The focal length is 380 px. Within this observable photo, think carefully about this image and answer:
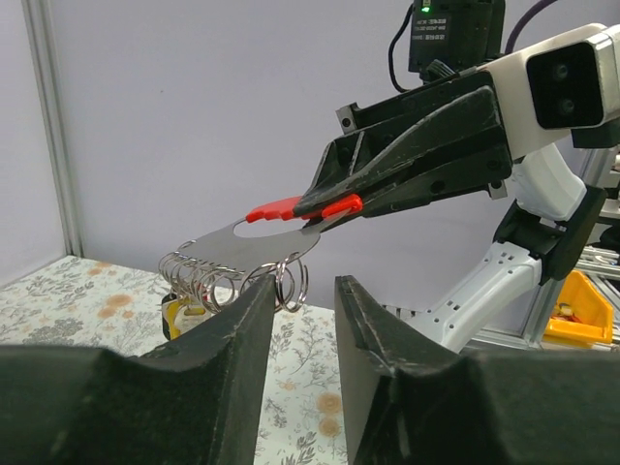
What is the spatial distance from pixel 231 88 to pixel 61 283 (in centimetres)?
52.0

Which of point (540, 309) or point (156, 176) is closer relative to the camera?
point (540, 309)

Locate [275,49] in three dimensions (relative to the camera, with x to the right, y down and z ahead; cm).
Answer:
(-6.4, -32.8, 65.4)

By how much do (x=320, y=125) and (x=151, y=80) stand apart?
1.131 feet

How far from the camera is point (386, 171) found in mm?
203

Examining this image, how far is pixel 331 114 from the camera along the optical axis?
67.4cm

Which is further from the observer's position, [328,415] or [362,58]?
[362,58]

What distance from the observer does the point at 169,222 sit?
0.84 metres

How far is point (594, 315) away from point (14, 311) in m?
1.10

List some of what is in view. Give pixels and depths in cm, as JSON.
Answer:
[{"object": "yellow bin", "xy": [580, 311], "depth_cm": 79.2}]

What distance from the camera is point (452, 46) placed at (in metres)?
0.26

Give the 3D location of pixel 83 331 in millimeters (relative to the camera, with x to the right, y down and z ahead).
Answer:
(-387, 159, 631)

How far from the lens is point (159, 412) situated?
0.140 feet

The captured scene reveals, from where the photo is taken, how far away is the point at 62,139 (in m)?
0.81

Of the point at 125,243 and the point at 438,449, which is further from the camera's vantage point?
the point at 125,243

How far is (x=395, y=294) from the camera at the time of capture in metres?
0.78

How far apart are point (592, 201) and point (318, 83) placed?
45.0cm

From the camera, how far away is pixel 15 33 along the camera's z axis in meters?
0.70
